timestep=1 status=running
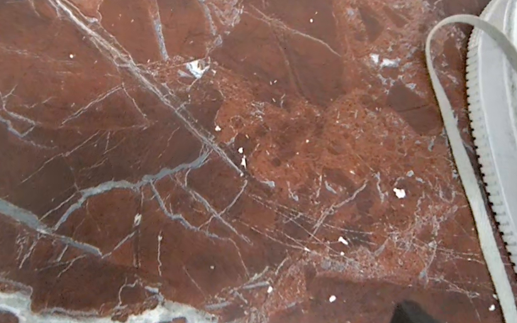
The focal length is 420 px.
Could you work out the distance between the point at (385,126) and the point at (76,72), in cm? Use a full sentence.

The Euclidean distance from the point at (385,126) to the point at (76,72) measures 17.1 centimeters.

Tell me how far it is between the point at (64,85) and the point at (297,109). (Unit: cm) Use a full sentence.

Taking depth into account, the point at (64,85) and the point at (297,109) are 12.4 centimeters apart.

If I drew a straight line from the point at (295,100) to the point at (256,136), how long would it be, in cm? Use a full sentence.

The straight-line distance between the point at (295,100) and the point at (256,136) is 3.1 centimeters.

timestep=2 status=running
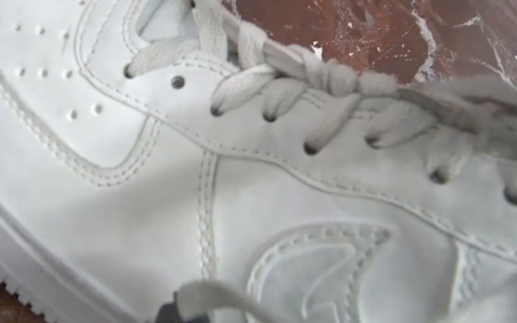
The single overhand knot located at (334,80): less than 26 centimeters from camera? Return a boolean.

true

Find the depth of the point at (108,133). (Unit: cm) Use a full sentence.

The z-distance from the camera to the point at (108,133) is 10.8 centimeters.

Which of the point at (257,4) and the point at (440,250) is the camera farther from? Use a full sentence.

Of the point at (257,4) and the point at (440,250), the camera is farther from the point at (257,4).

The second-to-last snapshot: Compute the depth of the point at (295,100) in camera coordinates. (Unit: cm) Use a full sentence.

The camera sees the point at (295,100) at a depth of 23.8 centimeters.

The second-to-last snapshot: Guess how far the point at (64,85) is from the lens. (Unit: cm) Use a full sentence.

The depth of the point at (64,85) is 19.7 centimeters.

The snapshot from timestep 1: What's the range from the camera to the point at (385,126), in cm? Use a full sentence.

By my estimate, the point at (385,126) is 25.3 centimeters from the camera.

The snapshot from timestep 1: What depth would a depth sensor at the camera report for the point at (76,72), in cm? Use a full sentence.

Looking through the camera, the point at (76,72) is about 20.1 centimeters away.

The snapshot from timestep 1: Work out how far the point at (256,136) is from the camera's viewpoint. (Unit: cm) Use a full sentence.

The camera is separated from the point at (256,136) by 22.6 centimeters.

